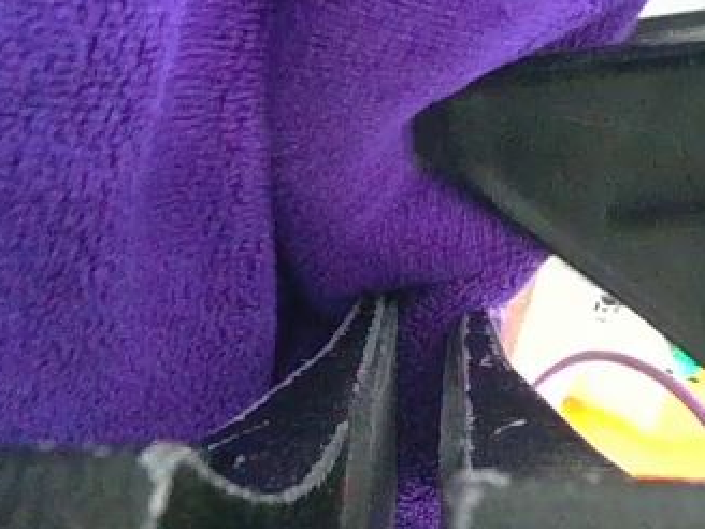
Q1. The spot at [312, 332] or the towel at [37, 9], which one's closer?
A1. towel at [37, 9]

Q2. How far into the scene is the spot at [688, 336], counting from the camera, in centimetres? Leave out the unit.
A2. 11.7

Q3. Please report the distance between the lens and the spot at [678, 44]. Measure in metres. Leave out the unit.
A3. 0.106

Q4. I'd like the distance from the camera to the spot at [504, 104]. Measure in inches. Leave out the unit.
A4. 4.6

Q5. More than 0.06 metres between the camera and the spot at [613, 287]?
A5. Yes

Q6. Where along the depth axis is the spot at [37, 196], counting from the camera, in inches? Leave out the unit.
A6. 3.7

